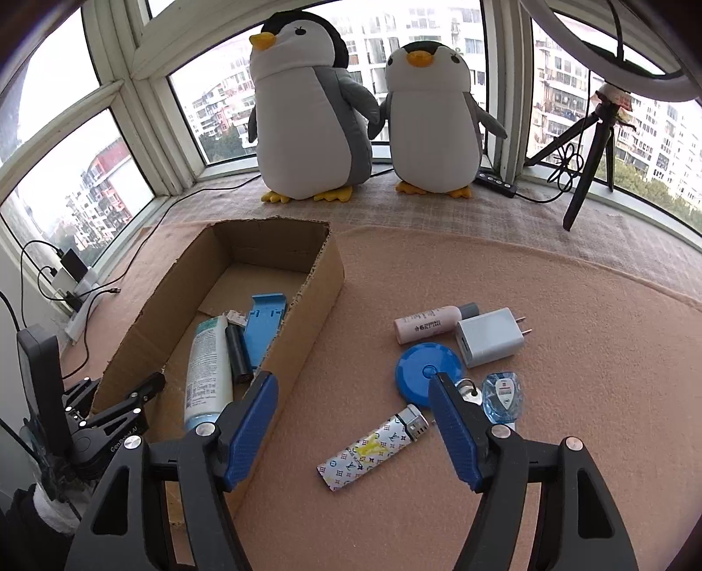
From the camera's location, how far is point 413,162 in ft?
1.007

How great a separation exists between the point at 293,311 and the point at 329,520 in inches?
5.89

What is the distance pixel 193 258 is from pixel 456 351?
11.04 inches

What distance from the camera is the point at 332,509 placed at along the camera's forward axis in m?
0.149

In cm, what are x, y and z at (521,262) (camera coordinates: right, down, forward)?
(17.8, -4.5, 24.5)

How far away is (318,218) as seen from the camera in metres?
0.347

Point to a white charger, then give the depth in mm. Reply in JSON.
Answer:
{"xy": [492, 336], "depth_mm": 183}

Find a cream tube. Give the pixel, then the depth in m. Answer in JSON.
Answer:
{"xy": [206, 369], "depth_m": 0.194}

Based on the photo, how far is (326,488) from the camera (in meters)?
0.159

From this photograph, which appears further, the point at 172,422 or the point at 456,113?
the point at 456,113

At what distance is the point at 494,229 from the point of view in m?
0.284

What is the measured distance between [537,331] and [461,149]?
0.227m

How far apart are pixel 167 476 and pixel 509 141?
0.455m

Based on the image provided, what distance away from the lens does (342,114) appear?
0.290 m

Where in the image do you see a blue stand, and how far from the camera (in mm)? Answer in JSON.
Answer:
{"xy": [263, 330], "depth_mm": 232}

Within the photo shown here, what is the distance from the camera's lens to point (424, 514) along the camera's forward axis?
137 mm

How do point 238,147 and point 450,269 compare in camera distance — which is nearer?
point 450,269

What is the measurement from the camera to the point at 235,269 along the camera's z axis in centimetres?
30.5

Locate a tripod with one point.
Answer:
(597, 152)

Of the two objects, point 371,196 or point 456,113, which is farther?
point 371,196

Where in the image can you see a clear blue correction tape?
(503,393)

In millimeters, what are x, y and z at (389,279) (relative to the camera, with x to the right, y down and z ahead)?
(36, -24, 260)

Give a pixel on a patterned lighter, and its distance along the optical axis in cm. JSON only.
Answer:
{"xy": [373, 448], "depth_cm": 16.3}
